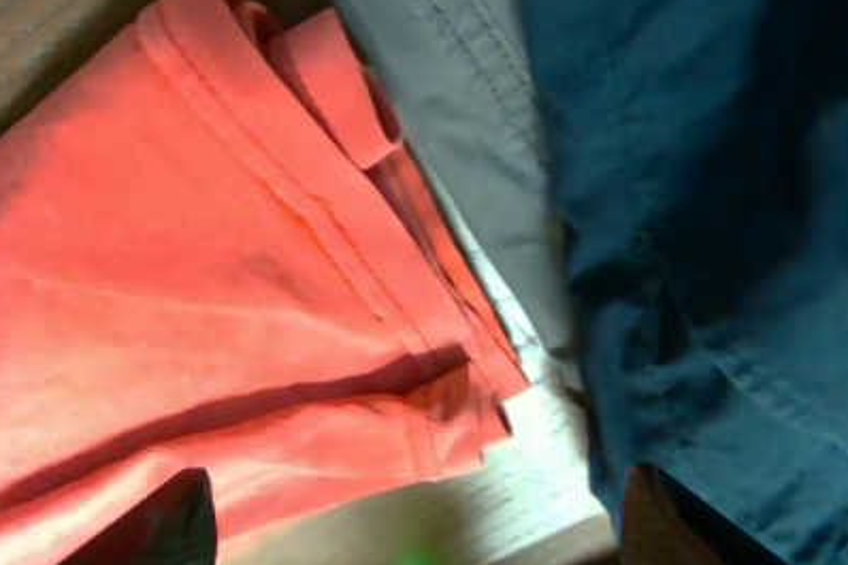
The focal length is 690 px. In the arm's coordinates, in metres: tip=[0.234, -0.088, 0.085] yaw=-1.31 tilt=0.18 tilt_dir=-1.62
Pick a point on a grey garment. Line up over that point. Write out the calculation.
Grey garment: at (442, 77)
Where the gripper would land: (357, 257)
Offset right in the picture ≈ 0.021 m
Offset up in the picture ≈ 0.040 m
Picture right, in the arm's axes = (cos(yaw), sin(yaw)) = (cos(-1.31), sin(-1.31)) = (0.258, -0.966)
Picture up, in the arm's axes = (-sin(yaw), cos(yaw)) = (0.966, 0.258)
Move = offset right × picture right + offset up × picture up = 0.021 × (0.258, -0.966) + 0.040 × (0.966, 0.258) = (0.044, -0.010) m
Target = tip + move = (0.234, -0.088) + (0.044, -0.010) = (0.278, -0.098) m
Length of the move = √(0.044² + (-0.010)²) = 0.045 m
Lined up before moving (within 0.02 m)? 0.045 ≥ 0.02, so no
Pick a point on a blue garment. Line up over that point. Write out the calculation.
Blue garment: at (804, 184)
Where the gripper would land: (357, 257)
Offset right in the picture ≈ 0.089 m
Offset up in the picture ≈ 0.025 m
Picture right, in the arm's axes = (cos(yaw), sin(yaw)) = (cos(-1.31), sin(-1.31)) = (0.258, -0.966)
Picture up, in the arm's axes = (-sin(yaw), cos(yaw)) = (0.966, 0.258)
Move = offset right × picture right + offset up × picture up = 0.089 × (0.258, -0.966) + 0.025 × (0.966, 0.258) = (0.047, -0.080) m
Target = tip + move = (0.234, -0.088) + (0.047, -0.080) = (0.281, -0.168) m
Length of the move = √(0.047² + (-0.080)²) = 0.093 m
Lined up before moving (within 0.02 m)? 0.093 ≥ 0.02, so no
